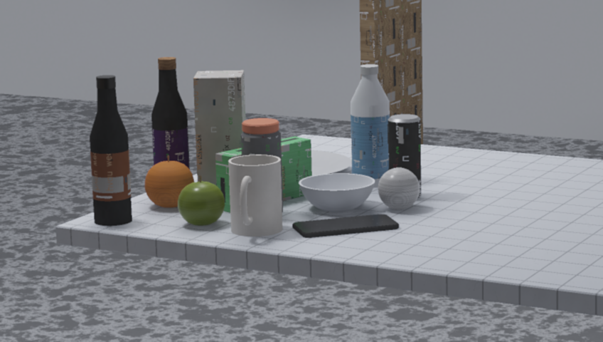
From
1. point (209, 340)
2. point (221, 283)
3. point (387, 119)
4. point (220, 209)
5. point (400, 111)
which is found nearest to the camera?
point (220, 209)

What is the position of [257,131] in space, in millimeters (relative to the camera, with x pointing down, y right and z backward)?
(-61, -68, -2581)

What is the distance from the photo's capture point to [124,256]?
5.466 meters

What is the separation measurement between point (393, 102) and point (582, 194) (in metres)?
2.750

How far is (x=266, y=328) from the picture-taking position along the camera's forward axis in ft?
15.347

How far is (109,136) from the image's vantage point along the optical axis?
256.9 centimetres

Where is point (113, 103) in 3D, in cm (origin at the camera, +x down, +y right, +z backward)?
(-10.4, -29.1, -257.5)

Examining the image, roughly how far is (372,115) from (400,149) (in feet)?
0.372

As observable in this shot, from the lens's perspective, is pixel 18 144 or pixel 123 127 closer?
pixel 123 127

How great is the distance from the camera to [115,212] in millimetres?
2594

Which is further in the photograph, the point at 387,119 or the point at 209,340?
the point at 209,340

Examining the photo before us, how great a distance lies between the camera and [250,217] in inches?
98.48

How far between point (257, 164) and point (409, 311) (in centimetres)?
231.0

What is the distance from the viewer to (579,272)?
227.6 cm

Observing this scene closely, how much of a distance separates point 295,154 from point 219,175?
0.144m

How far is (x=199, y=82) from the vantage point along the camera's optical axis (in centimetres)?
270.3

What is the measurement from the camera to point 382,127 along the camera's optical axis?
109.81 inches
